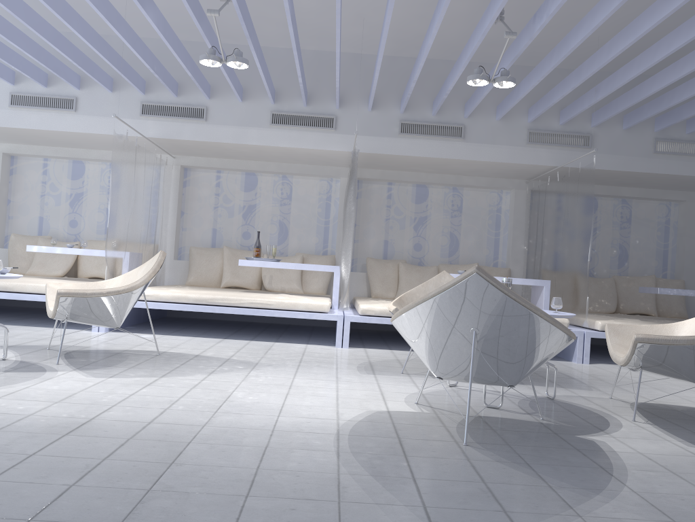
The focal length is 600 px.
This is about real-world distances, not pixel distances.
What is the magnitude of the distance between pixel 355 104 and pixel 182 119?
1.89m

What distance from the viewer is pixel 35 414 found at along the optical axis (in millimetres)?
2544

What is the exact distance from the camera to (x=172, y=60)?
6517 millimetres

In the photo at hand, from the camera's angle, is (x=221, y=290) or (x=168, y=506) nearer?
(x=168, y=506)

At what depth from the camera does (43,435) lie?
2.27m

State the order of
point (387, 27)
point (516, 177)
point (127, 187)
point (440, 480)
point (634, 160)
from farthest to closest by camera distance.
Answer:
point (516, 177) > point (634, 160) > point (127, 187) > point (387, 27) > point (440, 480)

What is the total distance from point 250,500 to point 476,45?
381cm

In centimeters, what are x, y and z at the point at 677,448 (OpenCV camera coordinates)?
(148, 84, 270)

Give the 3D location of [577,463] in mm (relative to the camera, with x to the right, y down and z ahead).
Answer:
(906, 796, 2373)

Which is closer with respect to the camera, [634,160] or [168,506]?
[168,506]

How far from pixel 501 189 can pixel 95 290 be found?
18.0 ft

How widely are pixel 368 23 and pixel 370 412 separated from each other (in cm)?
409

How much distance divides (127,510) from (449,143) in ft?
18.2

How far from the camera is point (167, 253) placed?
24.5 feet

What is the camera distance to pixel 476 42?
4508 millimetres

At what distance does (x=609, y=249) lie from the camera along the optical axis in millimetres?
7780

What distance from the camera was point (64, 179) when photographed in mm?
7662

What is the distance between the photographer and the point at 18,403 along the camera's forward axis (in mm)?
2717

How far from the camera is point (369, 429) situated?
268cm

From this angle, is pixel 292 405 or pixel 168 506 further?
pixel 292 405

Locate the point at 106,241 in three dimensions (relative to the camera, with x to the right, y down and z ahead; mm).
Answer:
(-2187, -176, 5471)

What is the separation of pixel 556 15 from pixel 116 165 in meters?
4.19

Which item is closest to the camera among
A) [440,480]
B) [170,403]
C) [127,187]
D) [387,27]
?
[440,480]
